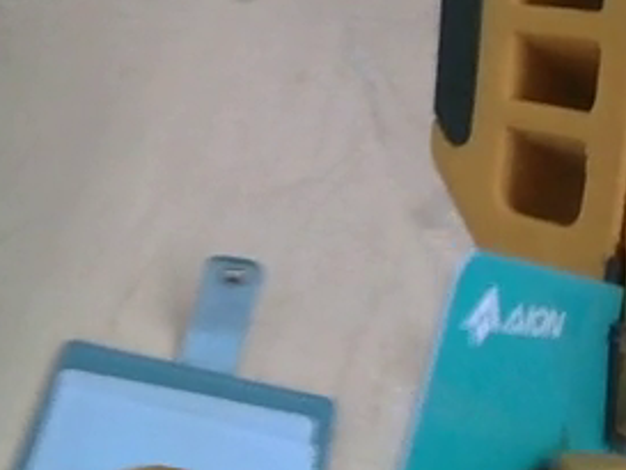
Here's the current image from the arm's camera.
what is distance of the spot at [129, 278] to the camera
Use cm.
36.4
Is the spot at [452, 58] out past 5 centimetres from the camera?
yes
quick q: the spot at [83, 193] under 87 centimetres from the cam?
yes
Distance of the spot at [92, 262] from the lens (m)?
0.365
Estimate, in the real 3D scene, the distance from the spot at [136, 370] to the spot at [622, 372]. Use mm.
262
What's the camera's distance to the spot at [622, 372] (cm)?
10.0
